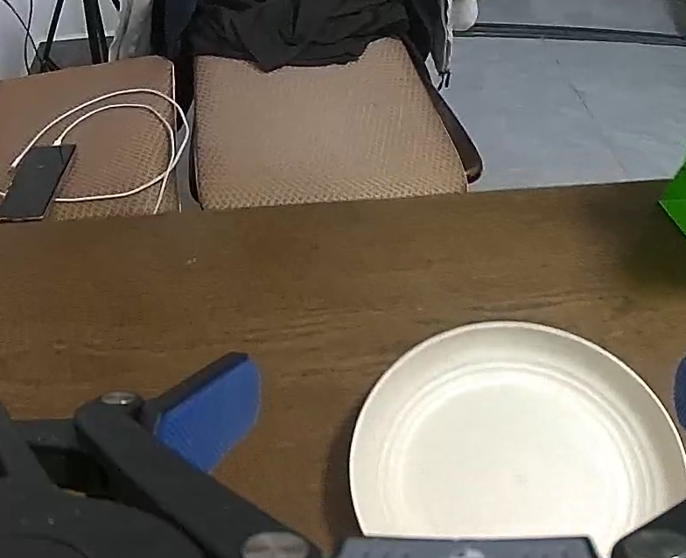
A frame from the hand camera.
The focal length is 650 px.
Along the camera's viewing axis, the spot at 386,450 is 15 in out.
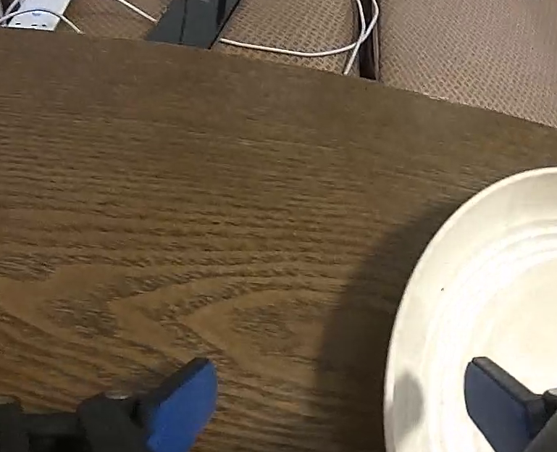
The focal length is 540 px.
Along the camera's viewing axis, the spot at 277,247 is 8 in out.
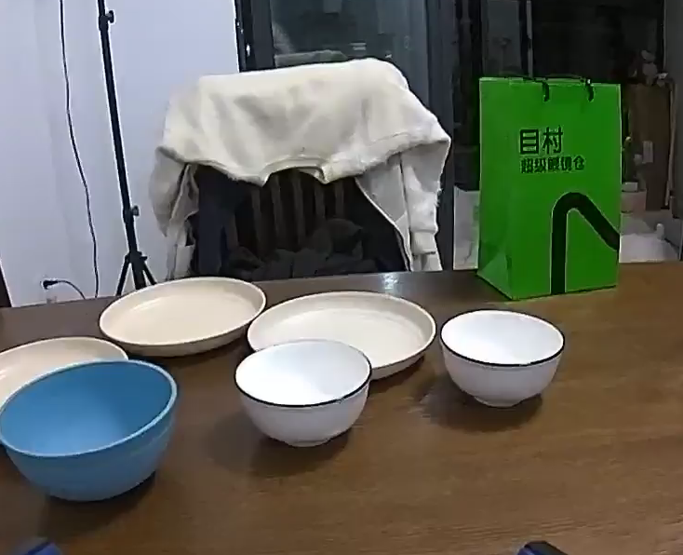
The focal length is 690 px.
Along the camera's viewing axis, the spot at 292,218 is 68 in out.
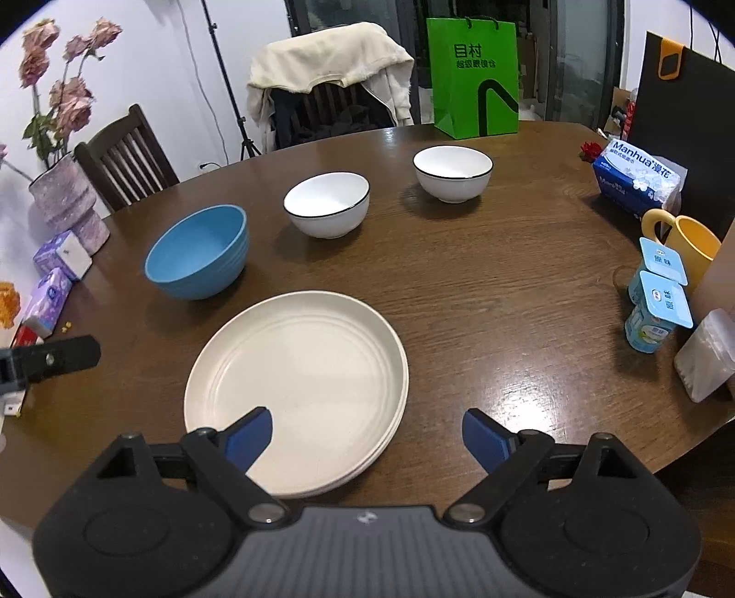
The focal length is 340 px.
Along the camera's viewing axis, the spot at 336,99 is 48 in out.
